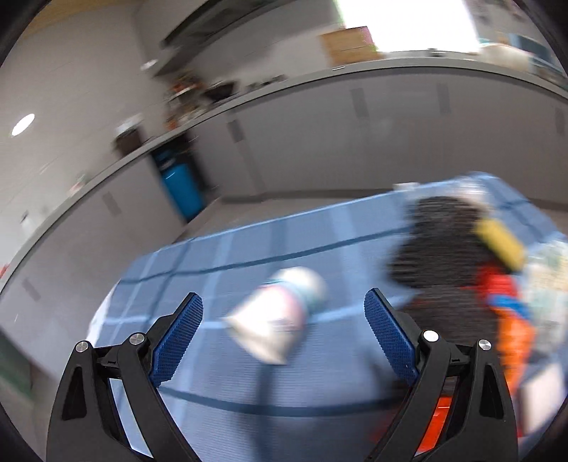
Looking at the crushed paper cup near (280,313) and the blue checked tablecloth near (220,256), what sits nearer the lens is the crushed paper cup.
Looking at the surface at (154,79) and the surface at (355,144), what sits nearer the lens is the surface at (355,144).
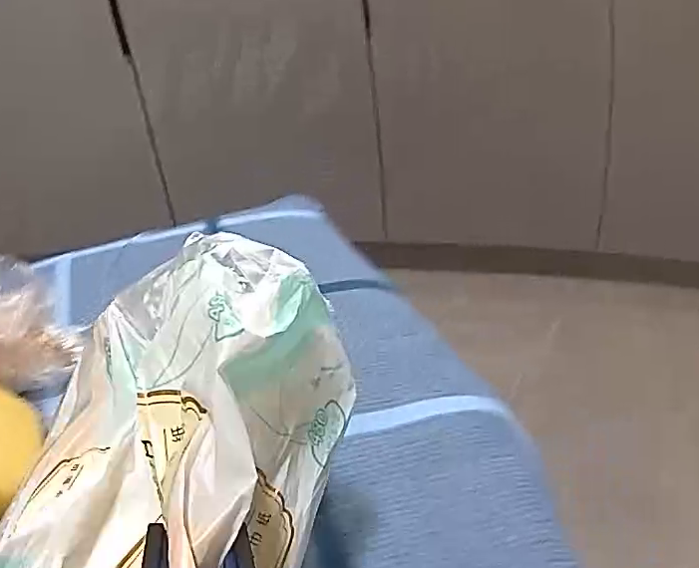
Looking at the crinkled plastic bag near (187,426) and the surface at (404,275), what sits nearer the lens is the crinkled plastic bag near (187,426).
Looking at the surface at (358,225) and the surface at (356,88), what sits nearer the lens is the surface at (356,88).
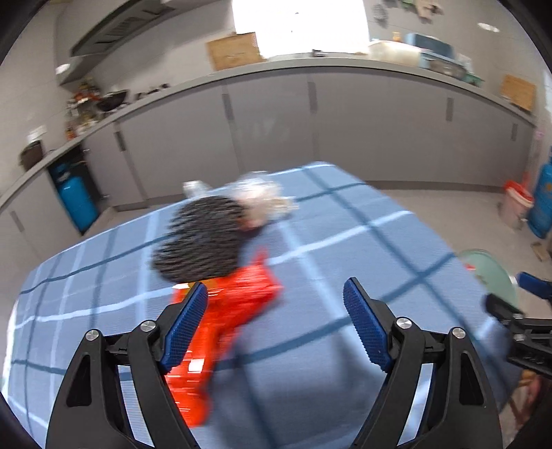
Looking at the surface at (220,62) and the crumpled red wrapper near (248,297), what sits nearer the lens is the crumpled red wrapper near (248,297).
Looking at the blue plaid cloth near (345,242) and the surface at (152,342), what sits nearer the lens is the surface at (152,342).
